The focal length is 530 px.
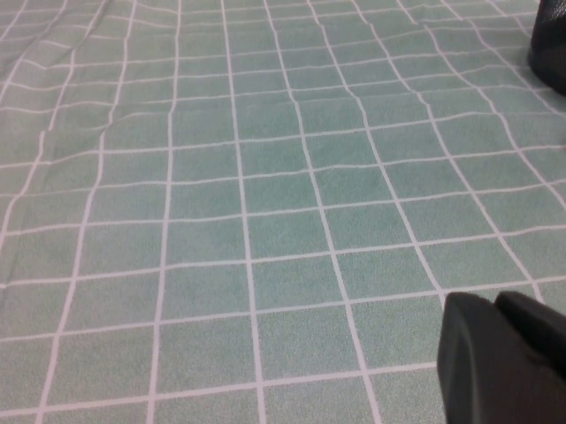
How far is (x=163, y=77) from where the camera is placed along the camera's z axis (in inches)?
18.71

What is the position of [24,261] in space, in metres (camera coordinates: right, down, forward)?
(-0.147, 0.024, 0.309)

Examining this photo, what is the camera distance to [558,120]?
1.291ft

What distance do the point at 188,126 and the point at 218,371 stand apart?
0.718ft

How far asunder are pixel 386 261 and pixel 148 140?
204mm

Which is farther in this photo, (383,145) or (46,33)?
(46,33)

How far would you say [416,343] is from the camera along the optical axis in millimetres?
256

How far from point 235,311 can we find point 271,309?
0.060 feet

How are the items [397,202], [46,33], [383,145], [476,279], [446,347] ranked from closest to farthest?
[446,347] < [476,279] < [397,202] < [383,145] < [46,33]

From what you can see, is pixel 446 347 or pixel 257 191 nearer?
pixel 446 347

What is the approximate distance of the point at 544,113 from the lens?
1.312 ft

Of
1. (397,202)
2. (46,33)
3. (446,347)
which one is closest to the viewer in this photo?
(446,347)

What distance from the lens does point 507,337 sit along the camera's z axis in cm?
8.8

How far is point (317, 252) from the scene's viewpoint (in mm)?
305

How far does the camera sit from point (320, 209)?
0.333m

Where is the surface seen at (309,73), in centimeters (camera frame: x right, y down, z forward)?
(2.6, -12.8, 46.9)

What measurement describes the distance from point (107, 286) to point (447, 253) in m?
0.189

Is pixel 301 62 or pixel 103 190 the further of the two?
pixel 301 62

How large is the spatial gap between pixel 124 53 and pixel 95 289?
0.985 feet

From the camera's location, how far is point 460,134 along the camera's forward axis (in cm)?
38.5

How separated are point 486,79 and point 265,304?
29.1cm

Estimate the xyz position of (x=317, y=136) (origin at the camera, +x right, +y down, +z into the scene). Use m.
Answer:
(0.028, -0.061, 0.393)

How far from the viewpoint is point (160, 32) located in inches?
21.56
